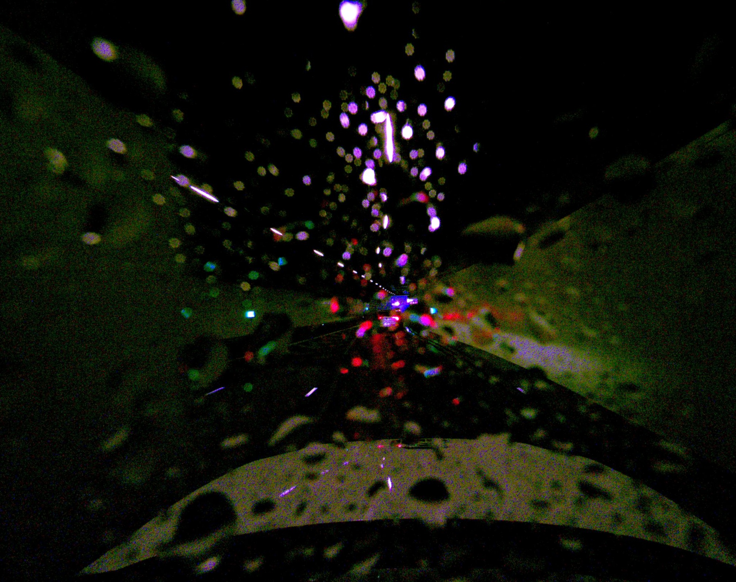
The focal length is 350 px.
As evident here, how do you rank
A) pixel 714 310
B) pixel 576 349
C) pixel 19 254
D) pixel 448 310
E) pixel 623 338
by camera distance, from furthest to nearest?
pixel 448 310 > pixel 576 349 > pixel 623 338 > pixel 714 310 > pixel 19 254

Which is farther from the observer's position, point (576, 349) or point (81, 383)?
point (576, 349)

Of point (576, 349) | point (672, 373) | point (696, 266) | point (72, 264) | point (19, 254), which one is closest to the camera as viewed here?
point (19, 254)

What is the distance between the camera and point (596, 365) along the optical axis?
4708 mm

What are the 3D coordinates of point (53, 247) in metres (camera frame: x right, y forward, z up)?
(-1.84, 2.37, 0.25)

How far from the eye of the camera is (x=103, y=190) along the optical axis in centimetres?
272

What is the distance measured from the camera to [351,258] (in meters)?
24.9

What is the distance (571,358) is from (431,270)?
15.1m

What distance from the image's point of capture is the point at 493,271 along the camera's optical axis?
33.4 ft

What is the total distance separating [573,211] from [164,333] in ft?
19.0

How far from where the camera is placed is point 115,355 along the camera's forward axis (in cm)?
272

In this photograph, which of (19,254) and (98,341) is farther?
(98,341)

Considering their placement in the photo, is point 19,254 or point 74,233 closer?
point 19,254

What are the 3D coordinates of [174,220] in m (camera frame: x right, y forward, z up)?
(-1.67, 3.39, 0.61)

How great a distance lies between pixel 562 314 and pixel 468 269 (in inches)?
283

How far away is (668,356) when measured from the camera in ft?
10.8

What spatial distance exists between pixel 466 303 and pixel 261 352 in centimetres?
791

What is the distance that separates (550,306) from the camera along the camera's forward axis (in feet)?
20.9

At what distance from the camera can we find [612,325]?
4.34 m

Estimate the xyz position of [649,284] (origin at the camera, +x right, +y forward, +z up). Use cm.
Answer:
(323, 360, 8)

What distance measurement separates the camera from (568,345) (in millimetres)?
5665

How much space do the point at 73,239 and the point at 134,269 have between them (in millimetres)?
477

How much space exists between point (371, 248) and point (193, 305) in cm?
1722
